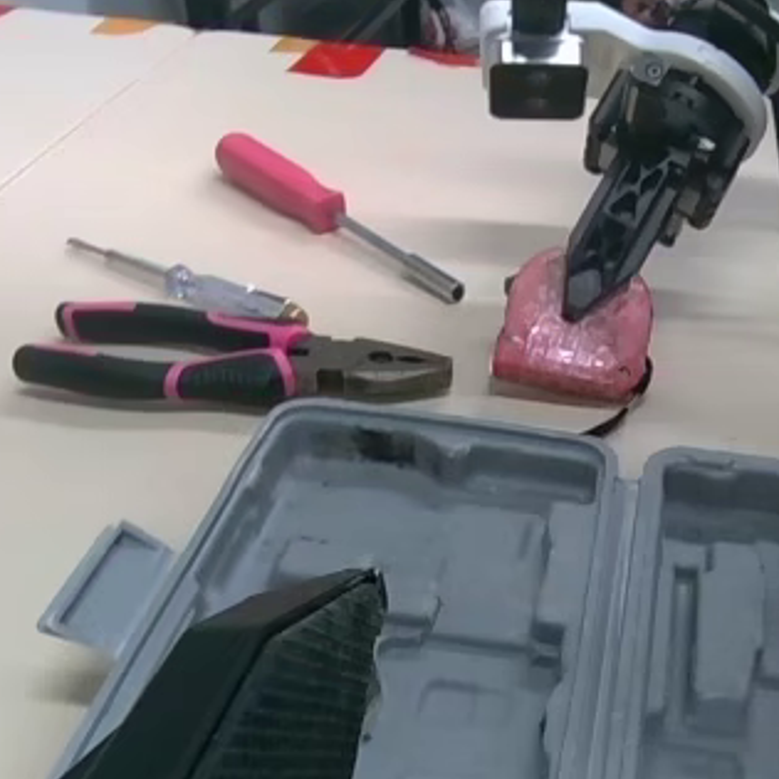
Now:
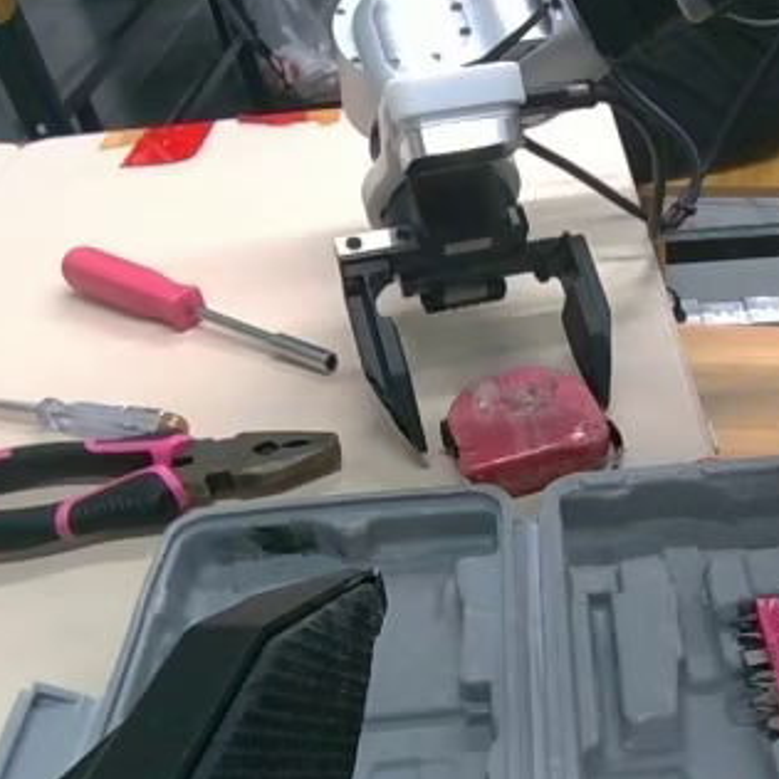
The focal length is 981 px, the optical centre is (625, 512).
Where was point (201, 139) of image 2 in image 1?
[369, 62]
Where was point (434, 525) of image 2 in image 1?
[533, 466]
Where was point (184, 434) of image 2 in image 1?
[303, 326]
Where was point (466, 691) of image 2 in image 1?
[538, 630]
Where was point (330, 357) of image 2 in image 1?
[457, 287]
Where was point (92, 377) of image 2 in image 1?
[225, 256]
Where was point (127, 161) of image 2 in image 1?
[295, 67]
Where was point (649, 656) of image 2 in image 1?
[726, 638]
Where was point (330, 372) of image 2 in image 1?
[455, 301]
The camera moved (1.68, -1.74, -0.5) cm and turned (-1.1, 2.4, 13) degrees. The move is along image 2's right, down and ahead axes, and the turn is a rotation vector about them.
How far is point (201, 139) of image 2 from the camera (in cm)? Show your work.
Match in image 1: (369, 62)
Lens distortion: small
With the camera's turn undone = (369, 62) rotated by (1.1, -2.4, -13) degrees = (223, 108)
Parallax in y = 108 - 139 = -31 px
Pixels from centre = 108 - 512 = -404 px
Depth = (focal length * move down - pixels from centre * move ahead) / parallax = (981 * (-1.74) - (-404) * (-0.5)) / (-31) = (-1706.94 - 202) / (-31) = -1908.94 / (-31) = 61.6 cm
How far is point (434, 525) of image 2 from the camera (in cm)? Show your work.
Match in image 1: (533, 466)
Lens distortion: small
With the camera's turn undone = (533, 466) rotated by (1.1, -2.4, -13) degrees = (481, 474)
Parallax in y = 474 - 525 = -51 px
Pixels from centre = 474 - 512 = -38 px
Depth = (focal length * move down - pixels from centre * move ahead) / parallax = (981 * (-1.74) - (-38) * (-0.5)) / (-51) = (-1706.94 - 19) / (-51) = -1725.94 / (-51) = 33.8 cm
